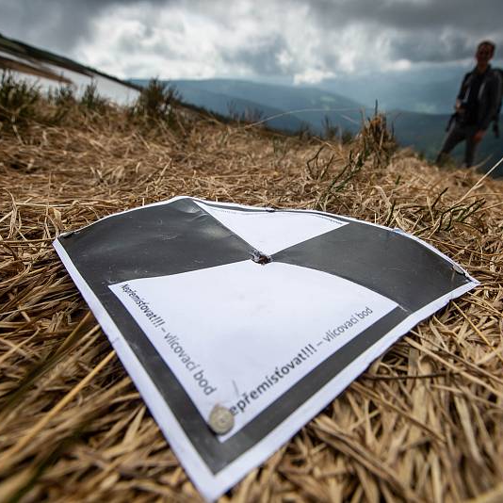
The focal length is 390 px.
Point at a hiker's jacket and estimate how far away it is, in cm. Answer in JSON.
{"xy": [480, 98], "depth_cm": 454.6}
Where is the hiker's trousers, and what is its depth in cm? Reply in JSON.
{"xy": [458, 138], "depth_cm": 483.4}
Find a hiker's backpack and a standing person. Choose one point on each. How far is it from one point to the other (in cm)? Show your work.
Hiker's backpack: pixel (499, 105), depth ≈ 470.8 cm
Standing person: pixel (475, 105), depth ≈ 464.2 cm
Difference in the image plane ≈ 32.7 cm
Depth difference = 470.8 - 464.2 = 6.6 cm
Distance = sqrt(difference in the image plane^2 + depth difference^2) = sqrt(32.7^2 + 6.6^2) = 33.4 cm
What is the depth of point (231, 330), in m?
1.347
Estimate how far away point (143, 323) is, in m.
1.367
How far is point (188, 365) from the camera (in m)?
1.293
